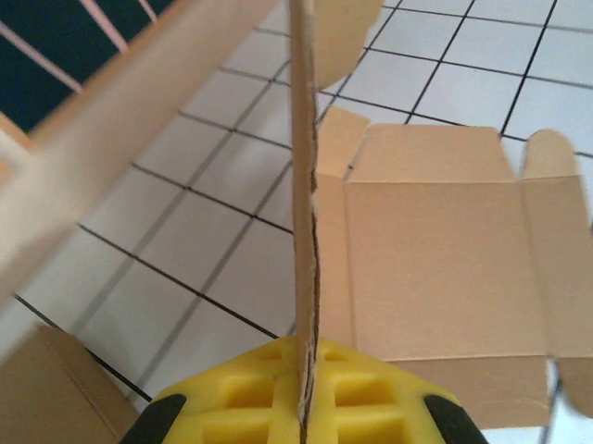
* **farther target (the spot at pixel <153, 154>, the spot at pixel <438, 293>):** The spot at pixel <153, 154>.
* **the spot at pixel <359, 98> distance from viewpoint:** 46.3 cm.
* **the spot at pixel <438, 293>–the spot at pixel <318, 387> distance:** 26.1 cm.
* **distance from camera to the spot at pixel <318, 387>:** 6.7 cm.
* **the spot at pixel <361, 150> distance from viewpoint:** 37.2 cm.
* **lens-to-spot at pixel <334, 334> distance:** 28.9 cm.
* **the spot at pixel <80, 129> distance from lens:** 40.3 cm.
